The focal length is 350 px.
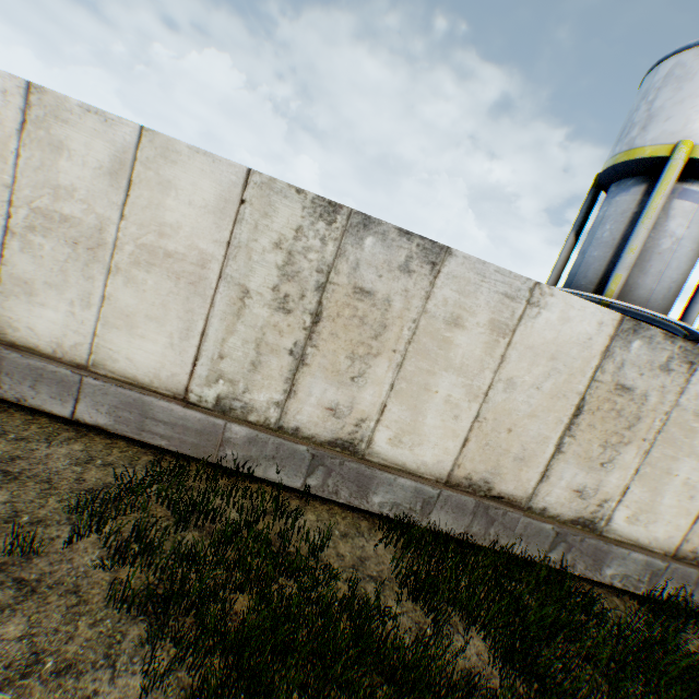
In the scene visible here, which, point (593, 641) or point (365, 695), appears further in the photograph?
point (593, 641)

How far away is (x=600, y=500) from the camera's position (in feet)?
16.3

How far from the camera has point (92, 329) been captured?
4.27 metres

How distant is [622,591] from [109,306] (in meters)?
8.45

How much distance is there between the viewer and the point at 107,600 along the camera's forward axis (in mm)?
2793

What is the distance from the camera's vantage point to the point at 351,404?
4.57 metres

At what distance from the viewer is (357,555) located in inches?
166

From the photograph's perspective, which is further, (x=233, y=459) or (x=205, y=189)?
(x=233, y=459)

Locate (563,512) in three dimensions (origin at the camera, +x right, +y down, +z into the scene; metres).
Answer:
(3.05, 2.33, 5.00)

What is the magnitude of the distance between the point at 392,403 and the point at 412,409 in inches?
10.8

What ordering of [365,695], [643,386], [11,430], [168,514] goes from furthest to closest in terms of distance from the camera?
[643,386] → [11,430] → [168,514] → [365,695]

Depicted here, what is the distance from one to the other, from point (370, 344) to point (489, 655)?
3.43 m

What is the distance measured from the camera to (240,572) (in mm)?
3439

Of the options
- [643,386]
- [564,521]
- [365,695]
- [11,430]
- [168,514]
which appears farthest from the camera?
[564,521]

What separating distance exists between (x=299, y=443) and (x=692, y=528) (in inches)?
231

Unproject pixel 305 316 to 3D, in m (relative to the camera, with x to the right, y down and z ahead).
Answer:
(-0.55, -0.41, 4.32)

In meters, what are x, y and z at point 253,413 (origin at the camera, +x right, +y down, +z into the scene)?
(-1.25, 0.83, 4.55)

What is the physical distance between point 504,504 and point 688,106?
41.5ft

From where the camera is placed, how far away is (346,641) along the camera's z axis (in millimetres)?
2951

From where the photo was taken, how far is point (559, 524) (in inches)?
197

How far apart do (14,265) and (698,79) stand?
638 inches

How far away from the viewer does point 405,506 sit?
486 centimetres

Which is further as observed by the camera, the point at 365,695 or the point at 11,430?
the point at 11,430
